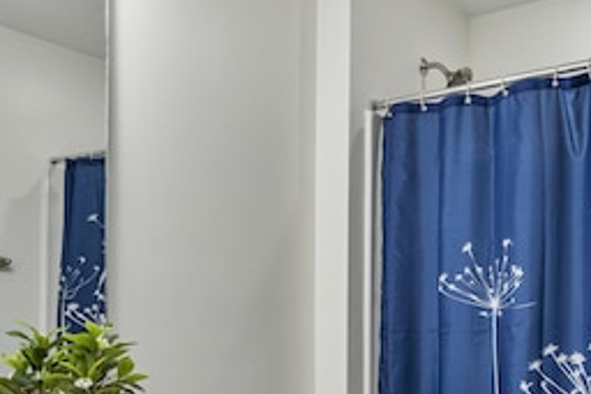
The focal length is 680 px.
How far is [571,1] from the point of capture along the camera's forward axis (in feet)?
8.06

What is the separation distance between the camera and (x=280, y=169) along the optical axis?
2024mm

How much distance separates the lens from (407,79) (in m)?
2.33

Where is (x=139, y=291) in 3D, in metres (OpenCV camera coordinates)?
(-0.35, 0.23, 1.63)

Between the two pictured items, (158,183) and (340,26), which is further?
(340,26)

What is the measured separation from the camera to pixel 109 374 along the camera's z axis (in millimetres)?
1455

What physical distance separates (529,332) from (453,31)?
1.35 meters

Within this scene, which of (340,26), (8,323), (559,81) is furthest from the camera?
(340,26)

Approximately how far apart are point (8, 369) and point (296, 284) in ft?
2.71

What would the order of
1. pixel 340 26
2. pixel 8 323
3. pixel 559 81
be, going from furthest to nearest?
pixel 340 26 → pixel 559 81 → pixel 8 323

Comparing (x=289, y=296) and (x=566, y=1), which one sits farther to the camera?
(x=566, y=1)

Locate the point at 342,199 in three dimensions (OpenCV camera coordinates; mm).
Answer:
(153, 13, 2069)

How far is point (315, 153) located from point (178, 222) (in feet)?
1.87

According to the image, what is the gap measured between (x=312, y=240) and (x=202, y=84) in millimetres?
563

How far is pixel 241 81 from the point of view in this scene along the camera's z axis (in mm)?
1946

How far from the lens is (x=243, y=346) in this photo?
184 centimetres

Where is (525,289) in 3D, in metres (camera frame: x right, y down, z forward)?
(0.62, 0.24, 1.74)

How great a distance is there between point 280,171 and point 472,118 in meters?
0.57

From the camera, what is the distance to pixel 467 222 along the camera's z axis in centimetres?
189

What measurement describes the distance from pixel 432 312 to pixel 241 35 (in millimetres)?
921

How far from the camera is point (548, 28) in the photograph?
2.50 meters

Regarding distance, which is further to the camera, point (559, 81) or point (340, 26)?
point (340, 26)

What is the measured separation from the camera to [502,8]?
103 inches
